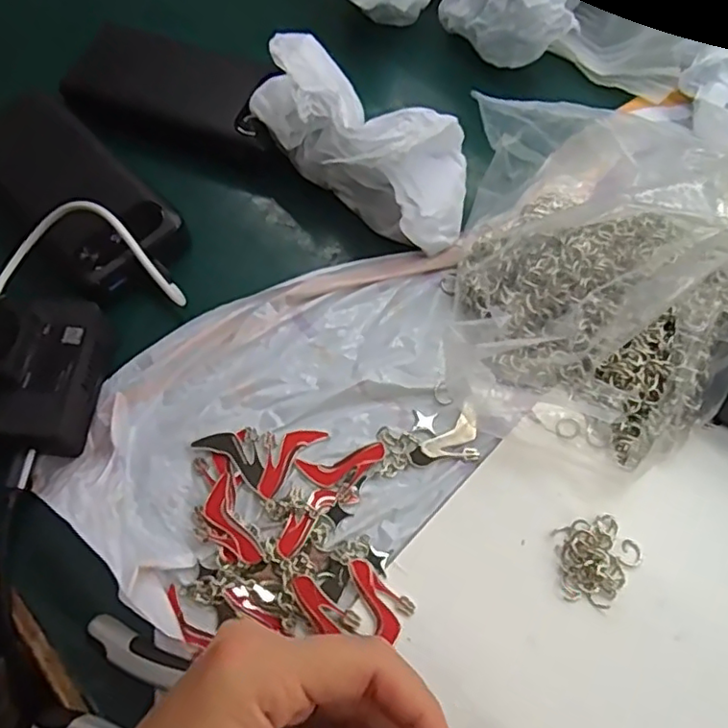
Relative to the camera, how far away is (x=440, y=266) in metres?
0.369

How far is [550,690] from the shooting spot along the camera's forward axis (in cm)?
27.8

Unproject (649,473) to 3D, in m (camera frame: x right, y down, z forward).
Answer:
(0.146, 0.056, 0.312)

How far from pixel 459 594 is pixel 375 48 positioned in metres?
0.417

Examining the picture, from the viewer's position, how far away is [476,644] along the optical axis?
28.5 cm

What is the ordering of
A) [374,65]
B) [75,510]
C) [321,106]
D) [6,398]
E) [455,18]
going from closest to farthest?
[75,510]
[6,398]
[321,106]
[455,18]
[374,65]

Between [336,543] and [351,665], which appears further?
[336,543]

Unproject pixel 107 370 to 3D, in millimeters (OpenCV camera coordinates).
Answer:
(-144, 3, 341)

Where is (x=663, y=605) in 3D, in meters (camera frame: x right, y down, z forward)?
(0.143, 0.115, 0.290)

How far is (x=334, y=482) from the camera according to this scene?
315mm

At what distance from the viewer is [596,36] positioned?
0.449 m

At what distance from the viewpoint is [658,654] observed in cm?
28.2

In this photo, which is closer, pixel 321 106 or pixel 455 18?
pixel 321 106

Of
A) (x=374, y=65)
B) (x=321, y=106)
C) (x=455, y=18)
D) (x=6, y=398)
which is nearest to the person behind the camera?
(x=6, y=398)

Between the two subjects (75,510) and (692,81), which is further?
(692,81)

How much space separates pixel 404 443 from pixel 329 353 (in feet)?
0.221

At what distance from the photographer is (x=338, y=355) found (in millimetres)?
348

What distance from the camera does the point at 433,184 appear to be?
0.351 m

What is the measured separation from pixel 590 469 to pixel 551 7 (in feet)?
0.932

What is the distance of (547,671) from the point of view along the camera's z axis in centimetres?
28.0

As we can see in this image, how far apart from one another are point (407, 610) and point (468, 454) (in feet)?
0.275

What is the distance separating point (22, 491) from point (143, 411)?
2.71 inches

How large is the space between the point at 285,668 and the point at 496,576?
15.0cm
